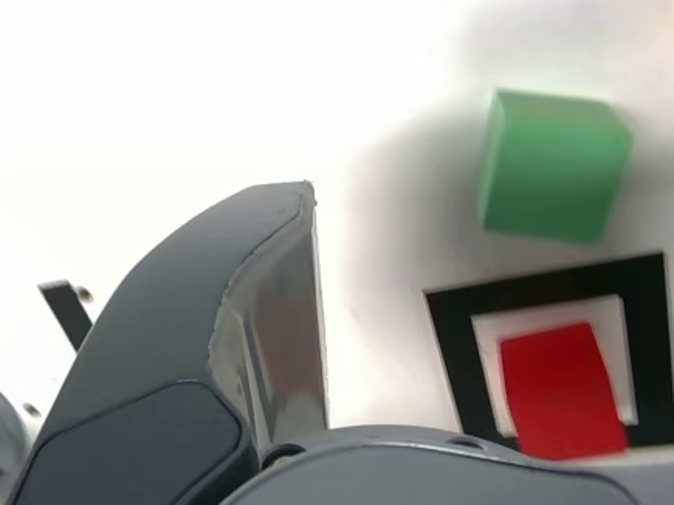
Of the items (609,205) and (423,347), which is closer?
(609,205)

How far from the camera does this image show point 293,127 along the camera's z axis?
0.803 feet

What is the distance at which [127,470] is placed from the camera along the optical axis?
65 mm

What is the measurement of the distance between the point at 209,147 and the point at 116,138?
43 mm

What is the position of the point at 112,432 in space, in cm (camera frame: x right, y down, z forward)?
(-2.6, 2.1, 6.9)

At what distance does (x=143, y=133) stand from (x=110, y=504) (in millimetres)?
216

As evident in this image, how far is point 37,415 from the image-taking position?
13.82 inches

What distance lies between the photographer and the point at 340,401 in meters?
0.308

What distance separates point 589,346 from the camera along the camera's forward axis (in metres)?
0.253

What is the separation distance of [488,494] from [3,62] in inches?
10.60

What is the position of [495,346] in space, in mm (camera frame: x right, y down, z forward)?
(72, 43, 280)

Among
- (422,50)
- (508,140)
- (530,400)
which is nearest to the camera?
(508,140)

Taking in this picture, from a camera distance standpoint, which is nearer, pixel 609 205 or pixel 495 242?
pixel 609 205

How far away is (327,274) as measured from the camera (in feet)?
0.903

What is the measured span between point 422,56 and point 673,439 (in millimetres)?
213

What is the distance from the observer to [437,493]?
5.8cm

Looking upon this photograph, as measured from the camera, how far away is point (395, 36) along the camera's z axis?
0.730ft

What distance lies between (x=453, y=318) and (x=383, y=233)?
52 mm

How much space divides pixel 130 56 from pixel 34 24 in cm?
4.3

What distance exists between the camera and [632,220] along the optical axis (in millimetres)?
242

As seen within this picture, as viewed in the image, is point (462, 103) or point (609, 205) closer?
point (609, 205)

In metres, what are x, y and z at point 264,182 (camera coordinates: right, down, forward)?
(-0.031, -0.030, 0.258)

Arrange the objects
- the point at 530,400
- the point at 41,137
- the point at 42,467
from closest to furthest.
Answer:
the point at 42,467 → the point at 530,400 → the point at 41,137
